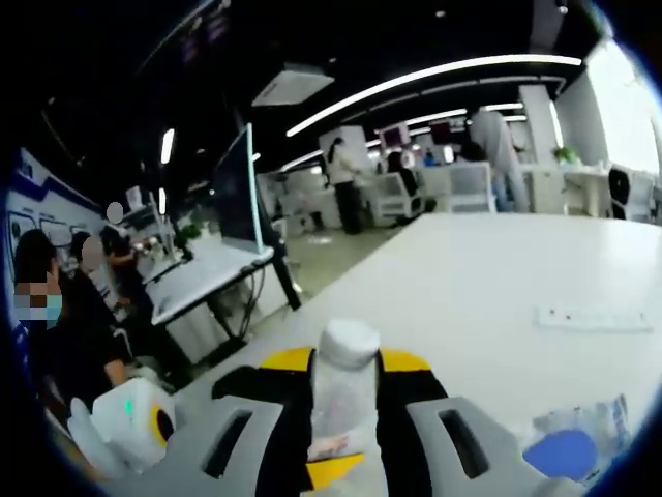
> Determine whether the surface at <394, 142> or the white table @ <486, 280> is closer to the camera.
white table @ <486, 280>
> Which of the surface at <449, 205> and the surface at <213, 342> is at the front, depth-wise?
surface at <213, 342>
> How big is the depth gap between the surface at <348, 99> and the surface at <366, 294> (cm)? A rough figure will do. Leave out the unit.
311
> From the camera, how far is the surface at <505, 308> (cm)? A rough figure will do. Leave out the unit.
28
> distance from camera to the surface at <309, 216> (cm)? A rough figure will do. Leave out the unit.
445
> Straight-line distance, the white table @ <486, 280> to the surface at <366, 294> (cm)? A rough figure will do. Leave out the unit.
25
